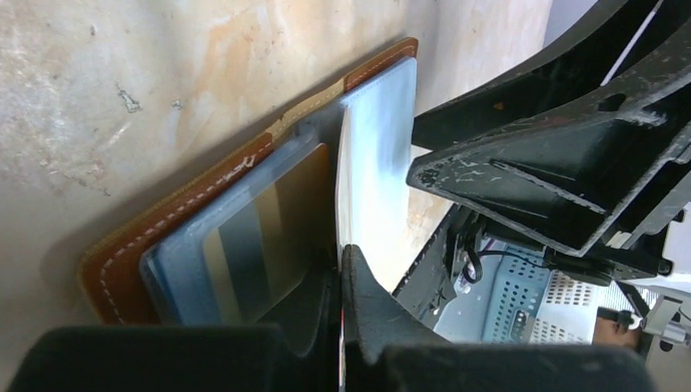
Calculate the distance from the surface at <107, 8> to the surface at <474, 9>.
I'd say 24.0 cm.
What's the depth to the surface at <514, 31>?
That's 38.8 cm.
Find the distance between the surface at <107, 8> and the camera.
7.7 cm or so.
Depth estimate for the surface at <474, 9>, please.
Estimated at 26.7 cm.
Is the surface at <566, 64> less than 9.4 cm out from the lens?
no
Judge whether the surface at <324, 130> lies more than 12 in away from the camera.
no
